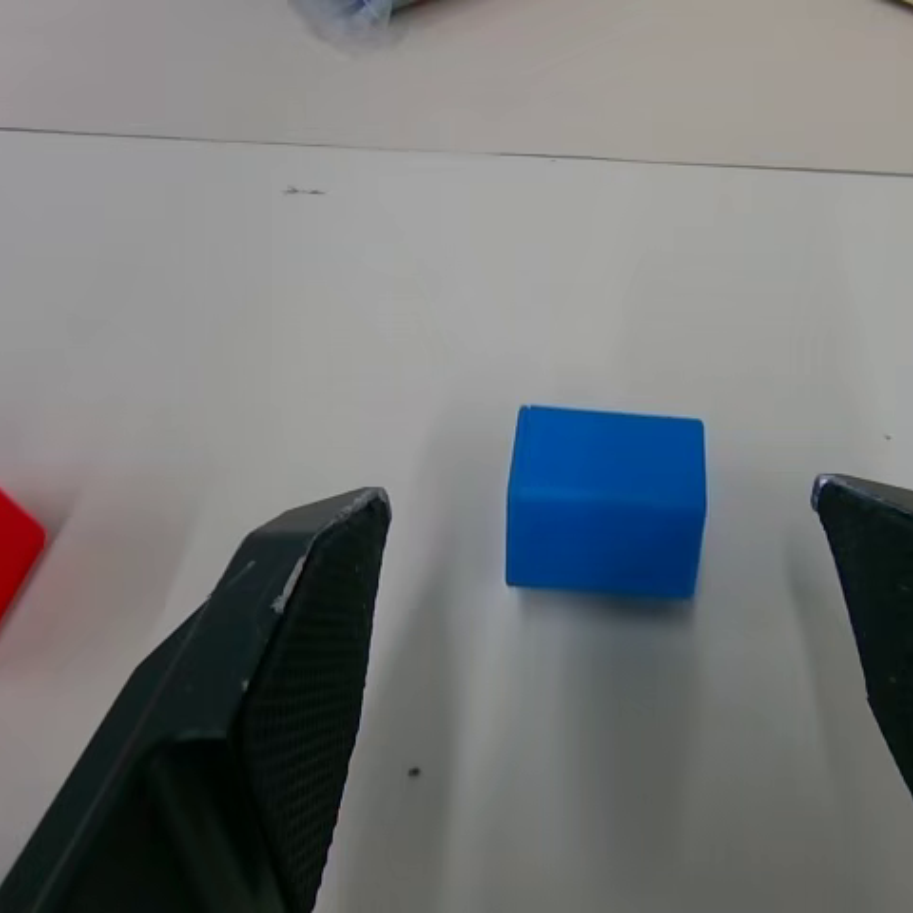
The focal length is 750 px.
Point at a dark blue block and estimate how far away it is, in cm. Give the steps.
Position in the image: (605, 497)
Endpoints: (506, 495), (705, 512)
Apparent span = √((705 - 506)² + (512 - 495)²) = 200 px
Actual span ≈ 2.8 cm
Depth = focal length × actual span / apparent span = 750 × 2.8 / 200 = 10.5 cm
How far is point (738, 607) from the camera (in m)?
0.122
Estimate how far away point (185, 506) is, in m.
0.138
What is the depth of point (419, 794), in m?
0.107
